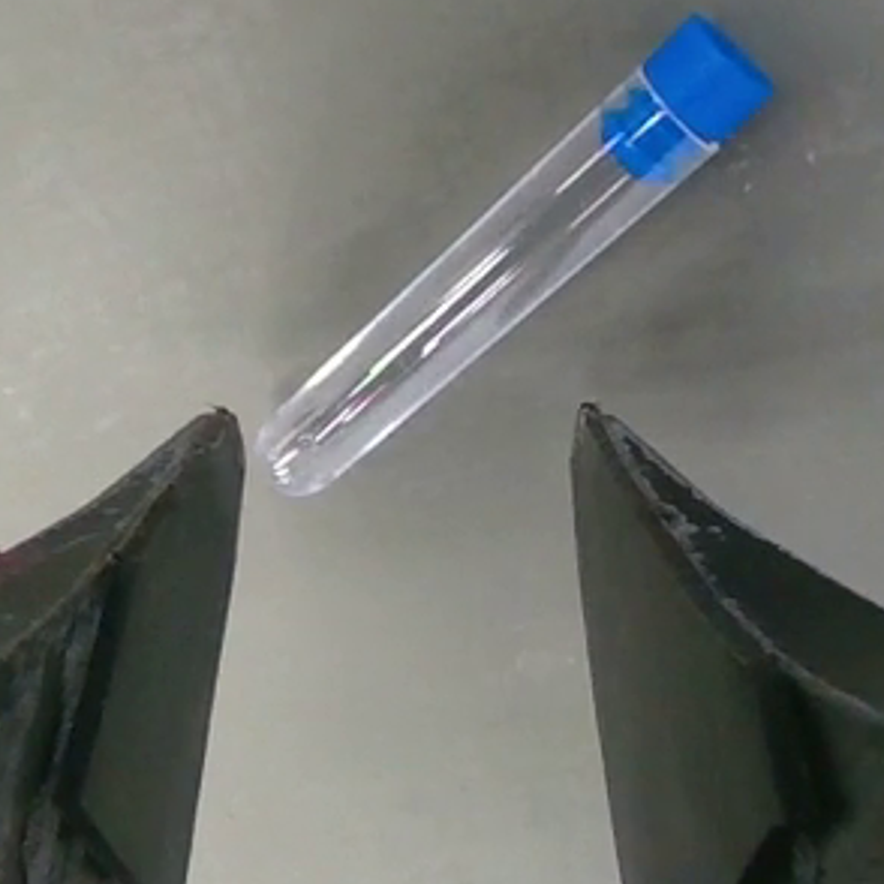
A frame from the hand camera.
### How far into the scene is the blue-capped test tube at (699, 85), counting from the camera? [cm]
The depth is 12.9 cm.

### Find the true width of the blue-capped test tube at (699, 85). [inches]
About 0.5 in across.

